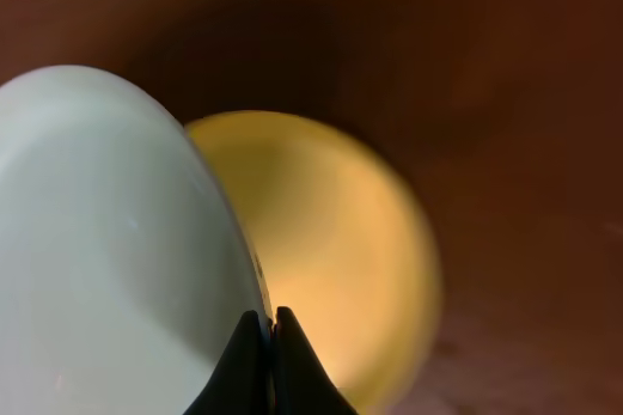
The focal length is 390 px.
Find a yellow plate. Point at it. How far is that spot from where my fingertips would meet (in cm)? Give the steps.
Where the fingertips would meet: at (256, 340), depth ≈ 9.5 cm
Yellow plate: at (325, 205), depth ≈ 22.2 cm
Ahead = object depth - fingertip depth = 22.2 - 9.5 = 12.7 cm
Right of the fingertips ≈ 3.9 cm
Down from the fingertips ≈ -3.1 cm
Distance = sqrt(ahead^2 + right^2 + down^2) = sqrt(12.7^2 + 3.9^2 + (-3.1)^2) = 13.6 cm
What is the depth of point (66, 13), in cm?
26.5
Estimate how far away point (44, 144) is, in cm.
12.8
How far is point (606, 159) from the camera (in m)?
0.190
